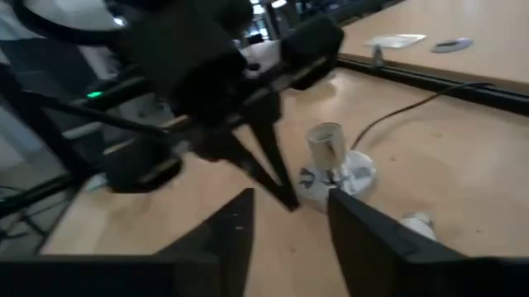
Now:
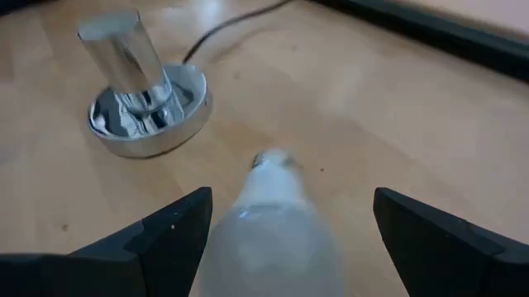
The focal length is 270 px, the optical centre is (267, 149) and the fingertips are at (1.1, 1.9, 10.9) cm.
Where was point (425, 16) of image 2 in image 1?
out of view
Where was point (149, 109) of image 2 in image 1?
[334, 180]
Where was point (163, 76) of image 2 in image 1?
[345, 158]
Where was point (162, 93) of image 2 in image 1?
[345, 170]
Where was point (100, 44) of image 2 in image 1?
[318, 143]
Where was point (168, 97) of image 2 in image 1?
[348, 173]
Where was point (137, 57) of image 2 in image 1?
[336, 150]
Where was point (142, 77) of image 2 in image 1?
[335, 161]
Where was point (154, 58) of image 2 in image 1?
[343, 149]
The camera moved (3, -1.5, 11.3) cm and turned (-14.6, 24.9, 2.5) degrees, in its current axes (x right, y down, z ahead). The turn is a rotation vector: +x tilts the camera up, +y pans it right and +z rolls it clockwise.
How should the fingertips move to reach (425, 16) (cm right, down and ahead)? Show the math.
In image 1: out of view, so can't triangulate
Depth ~ 26.2 cm
Right of the camera ~ 15.6 cm
Down from the camera ~ -13.1 cm
Offset = (right, down, depth) - fingertips = (15.6, -13.1, 26.2) - (1.1, 1.9, 10.9) = (14.5, -15.0, 15.3) cm
Between the fingers? no
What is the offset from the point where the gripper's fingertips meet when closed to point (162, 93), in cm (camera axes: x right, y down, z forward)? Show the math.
In image 1: (345, 170)
Lens distortion: small
With the camera's turn undone = (345, 170) rotated by (14.6, -24.9, -2.5) degrees = (224, 99)
Shift in x = 224 - 162 = 62 px
Pixels from centre = 224 - 267 = -43 px
Depth = (focal length * move right - pixels from centre * move ahead) / shift = (270 * 3 - (-43) * 11.3) / 62 = (810 - (-485.9)) / 62 = 1295.9 / 62 = 20.9 cm
Right of the camera = (x - centre x) * depth / focal length = (162 - 267) * 20.9 / 270 = -8.1 cm
Down from the camera = (y - centre y) * depth / focal length = (93 - 149) * 20.9 / 270 = -4.3 cm
Offset = (right, down, depth) - fingertips = (-8.1, -4.3, 20.9) - (1.1, 1.9, 10.9) = (-9.2, -6.2, 10.0) cm
Between the fingers? no
